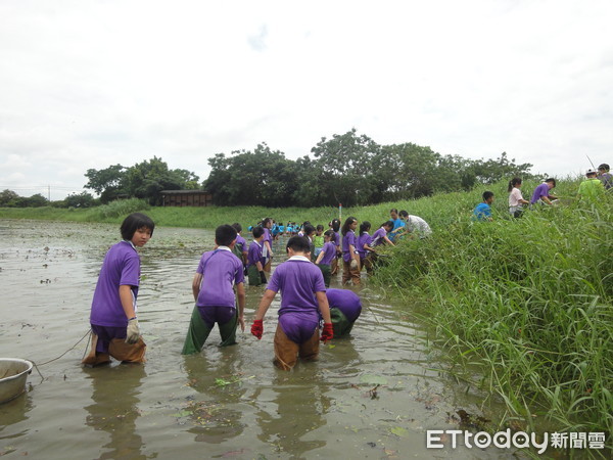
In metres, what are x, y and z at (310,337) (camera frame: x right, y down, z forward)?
(0.04, 1.25, 4.58)

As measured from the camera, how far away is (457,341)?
440 cm

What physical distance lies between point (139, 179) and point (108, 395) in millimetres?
59953

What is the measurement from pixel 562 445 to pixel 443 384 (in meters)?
1.27

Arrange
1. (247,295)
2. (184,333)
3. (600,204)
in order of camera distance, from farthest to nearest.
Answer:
1. (247,295)
2. (184,333)
3. (600,204)

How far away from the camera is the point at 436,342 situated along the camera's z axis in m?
5.45

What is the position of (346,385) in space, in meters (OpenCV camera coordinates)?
(0.42, 1.61, 4.08)

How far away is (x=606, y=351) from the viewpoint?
333 cm

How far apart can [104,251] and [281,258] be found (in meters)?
8.10

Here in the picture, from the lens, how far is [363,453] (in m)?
2.87

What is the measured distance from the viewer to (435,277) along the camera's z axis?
701 centimetres

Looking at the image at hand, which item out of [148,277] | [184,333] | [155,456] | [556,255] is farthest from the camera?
[148,277]

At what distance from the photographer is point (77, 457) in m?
2.78

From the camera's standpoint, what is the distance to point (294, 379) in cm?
424

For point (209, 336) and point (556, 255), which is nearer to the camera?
point (556, 255)

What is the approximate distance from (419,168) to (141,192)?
39.9 m

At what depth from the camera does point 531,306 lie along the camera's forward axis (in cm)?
444

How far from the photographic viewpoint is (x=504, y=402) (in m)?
3.66

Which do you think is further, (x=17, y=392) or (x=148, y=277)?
(x=148, y=277)

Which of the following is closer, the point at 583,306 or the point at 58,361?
the point at 583,306

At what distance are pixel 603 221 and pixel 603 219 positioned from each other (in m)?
0.54

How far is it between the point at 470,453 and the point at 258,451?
155 centimetres

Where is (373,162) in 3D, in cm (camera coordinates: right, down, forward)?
(679, -690, 3997)
